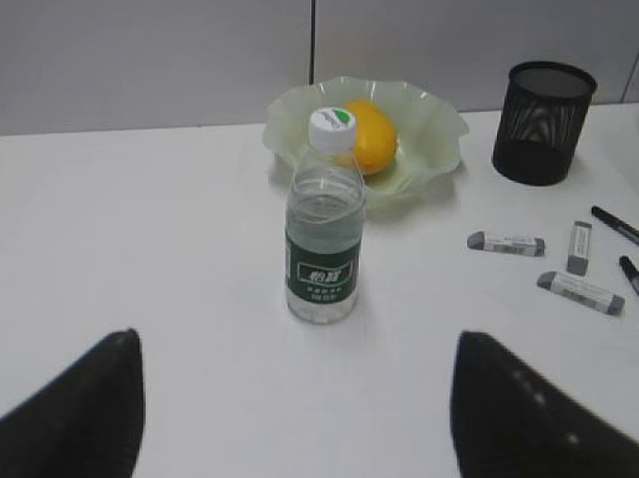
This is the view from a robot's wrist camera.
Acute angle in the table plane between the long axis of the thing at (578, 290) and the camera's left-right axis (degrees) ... 33°
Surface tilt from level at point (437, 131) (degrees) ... 62°
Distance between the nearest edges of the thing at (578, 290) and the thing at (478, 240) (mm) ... 30 mm
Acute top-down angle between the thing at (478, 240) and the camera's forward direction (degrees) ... 80°
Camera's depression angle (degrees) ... 41°
